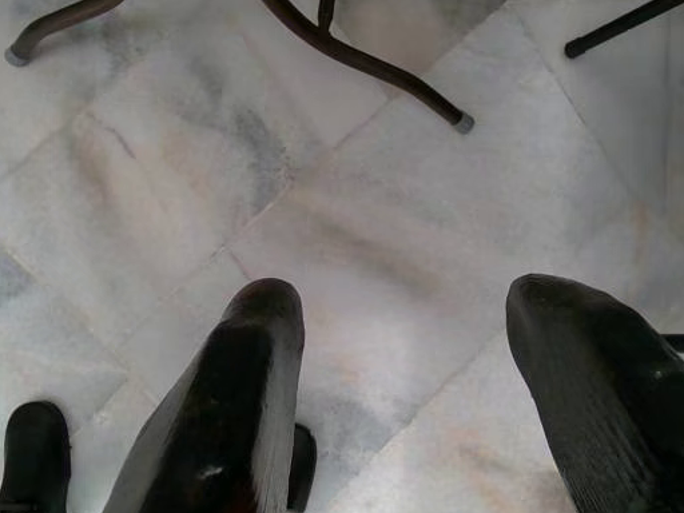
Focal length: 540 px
- the spot at pixel 167,295 depth: 26.7 in.
- distance from camera to the spot at pixel 667,3: 25.6 in.
- depth reading for the spot at pixel 402,331: 26.5 in.
- distance the spot at pixel 596,309 to the spot at pixel 667,3: 29.3 in.
- the spot at pixel 596,309 distance to camera: 3.0 in.
- which farther the spot at pixel 502,508 or the spot at pixel 295,62: The spot at pixel 295,62.
- the spot at pixel 502,508 ↔ the spot at pixel 388,254 distance: 13.1 in.
- distance between the spot at pixel 402,331 and the spot at pixel 167,295: 11.6 in.
